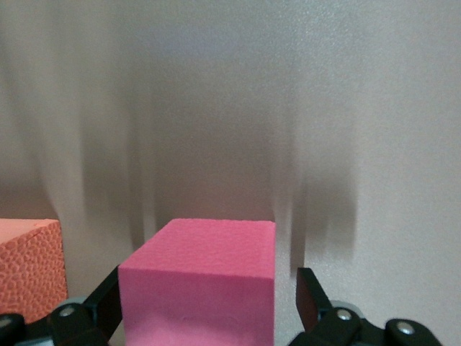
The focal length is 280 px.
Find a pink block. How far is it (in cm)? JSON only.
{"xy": [197, 284], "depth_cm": 10.1}
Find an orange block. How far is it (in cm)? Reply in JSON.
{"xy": [32, 272], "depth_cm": 15.5}
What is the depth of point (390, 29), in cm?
13.4
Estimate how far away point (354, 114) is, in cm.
14.2
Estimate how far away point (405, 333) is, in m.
0.09
